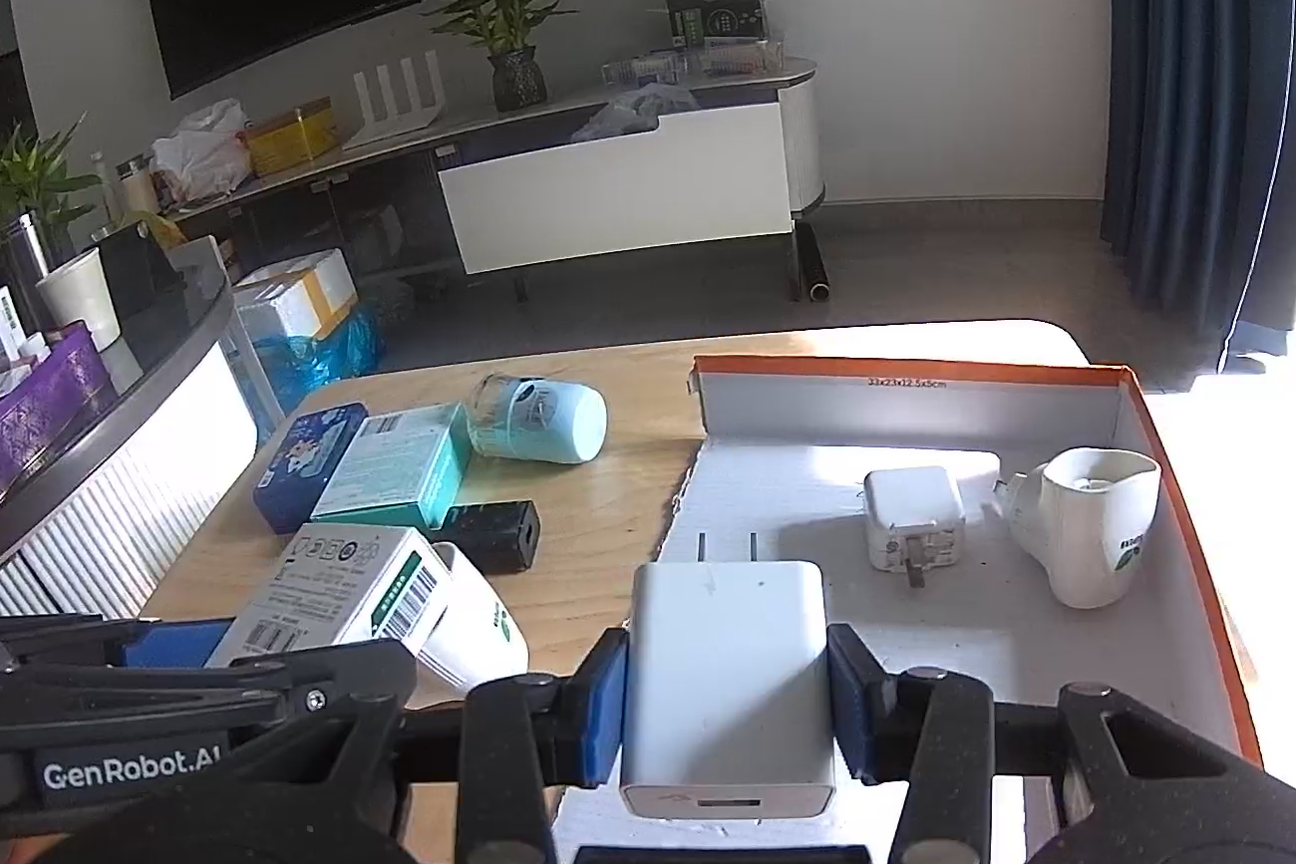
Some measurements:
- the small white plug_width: 4.0 cm.
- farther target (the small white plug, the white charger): The small white plug.
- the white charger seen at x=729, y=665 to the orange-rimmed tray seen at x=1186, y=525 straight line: 21.7 cm.
